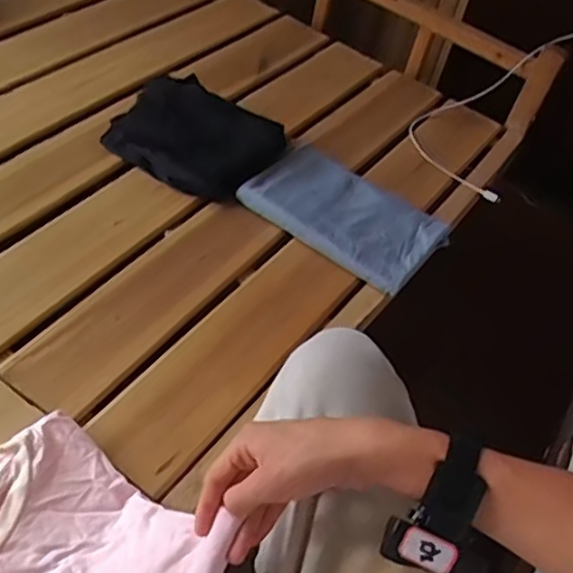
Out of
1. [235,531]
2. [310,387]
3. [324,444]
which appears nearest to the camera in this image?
[324,444]

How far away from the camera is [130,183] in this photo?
1059 millimetres

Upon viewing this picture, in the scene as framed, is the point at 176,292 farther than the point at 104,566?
Yes

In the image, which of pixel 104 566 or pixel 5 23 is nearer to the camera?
pixel 104 566

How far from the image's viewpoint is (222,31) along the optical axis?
140.1 cm

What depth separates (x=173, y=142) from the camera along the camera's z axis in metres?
1.078

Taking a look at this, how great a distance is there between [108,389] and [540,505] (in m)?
0.544

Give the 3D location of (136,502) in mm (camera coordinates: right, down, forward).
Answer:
(-152, 219, 674)

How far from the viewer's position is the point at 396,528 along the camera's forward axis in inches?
19.16

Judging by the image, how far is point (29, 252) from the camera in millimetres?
950

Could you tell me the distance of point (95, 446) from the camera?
71.2 centimetres

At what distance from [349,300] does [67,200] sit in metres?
0.453

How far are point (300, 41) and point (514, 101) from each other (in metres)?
0.488

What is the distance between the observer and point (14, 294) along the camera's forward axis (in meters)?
0.889

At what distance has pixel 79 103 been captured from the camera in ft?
3.858

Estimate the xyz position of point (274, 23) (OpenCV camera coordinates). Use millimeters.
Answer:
(-27, -574, 1460)

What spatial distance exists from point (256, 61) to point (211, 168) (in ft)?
1.444

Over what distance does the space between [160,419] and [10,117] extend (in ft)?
2.131

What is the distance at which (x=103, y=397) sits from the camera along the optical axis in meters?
0.812

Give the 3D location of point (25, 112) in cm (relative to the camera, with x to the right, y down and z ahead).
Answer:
(-44.2, -29.5, 113.8)

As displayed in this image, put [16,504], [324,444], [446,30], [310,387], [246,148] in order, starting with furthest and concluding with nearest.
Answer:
[446,30] > [246,148] > [16,504] > [310,387] > [324,444]

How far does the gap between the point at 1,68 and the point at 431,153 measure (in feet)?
2.776

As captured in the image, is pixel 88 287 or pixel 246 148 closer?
pixel 88 287
